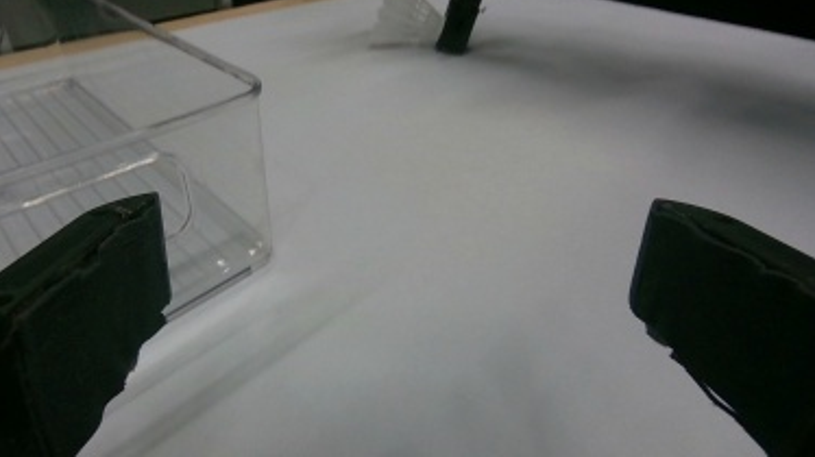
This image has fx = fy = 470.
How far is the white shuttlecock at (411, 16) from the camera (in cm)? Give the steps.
Actual size ≈ 5.2 cm
Opposite edges: (382, 7), (440, 26)
Size in the image = √((440 − 382)² + (26 − 7)²) = 61 px
Depth = focal length × actual size / size in the image = 470 × 5.2 / 61 = 40.1 cm
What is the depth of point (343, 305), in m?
0.185
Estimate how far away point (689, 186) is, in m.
0.257
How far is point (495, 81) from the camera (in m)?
0.365
